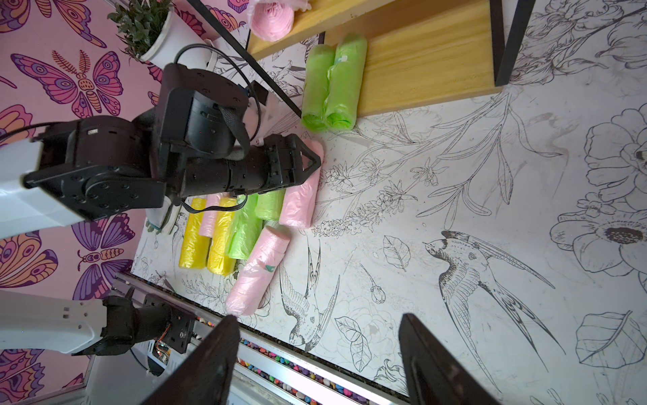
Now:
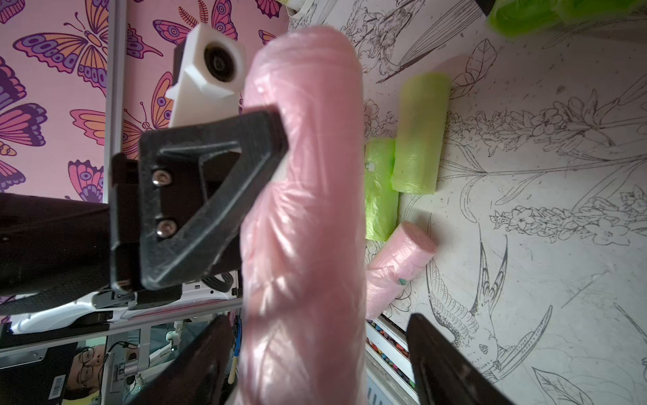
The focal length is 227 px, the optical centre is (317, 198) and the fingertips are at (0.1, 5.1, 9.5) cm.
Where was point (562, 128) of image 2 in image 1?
[337, 178]
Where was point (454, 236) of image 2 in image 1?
[295, 246]
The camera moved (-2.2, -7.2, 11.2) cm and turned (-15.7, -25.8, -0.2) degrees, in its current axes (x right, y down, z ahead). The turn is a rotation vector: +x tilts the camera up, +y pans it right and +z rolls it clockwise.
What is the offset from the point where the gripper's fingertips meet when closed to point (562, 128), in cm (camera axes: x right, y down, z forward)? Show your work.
Match in image 1: (337, 178)
Lens distortion: small
Corrected for the turn = (337, 178) rotated by (15.7, 25.8, 0.2) degrees = (460, 102)
Parallax in x = 460 - 562 = -102 px
Pixels from centre = 460 - 317 = 143 px
Depth = (focal length * move right - pixels from centre * move ahead) / parallax = (227 * (-2.2) - 143 * 11.2) / (-102) = (-499.4 - 1601.6) / (-102) = -2101 / (-102) = 20.6 cm
Right of the camera: about 22.3 cm
Down from the camera: about -5.9 cm
Offset = (right, down, depth) - fingertips = (22.3, -5.9, 20.6) - (0.1, 5.1, 9.5) = (22.2, -11.0, 11.1) cm
Would the fingertips close on that exact spot? no
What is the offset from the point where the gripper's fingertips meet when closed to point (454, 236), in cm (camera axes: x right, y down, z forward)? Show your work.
Match in image 1: (295, 246)
Lens distortion: small
Corrected for the turn = (295, 246) rotated by (15.7, 25.8, 0.2) degrees = (401, 183)
Parallax in x = 401 - 454 = -53 px
Pixels from centre = 401 - 317 = 84 px
Depth = (focal length * move right - pixels from centre * move ahead) / parallax = (227 * (-2.2) - 84 * 11.2) / (-53) = (-499.4 - 940.8) / (-53) = -1440.2 / (-53) = 27.2 cm
Right of the camera: about 16.4 cm
Down from the camera: about 4.2 cm
Offset = (right, down, depth) - fingertips = (16.4, 4.2, 27.2) - (0.1, 5.1, 9.5) = (16.3, -0.9, 17.7) cm
Would the fingertips close on that exact spot? no
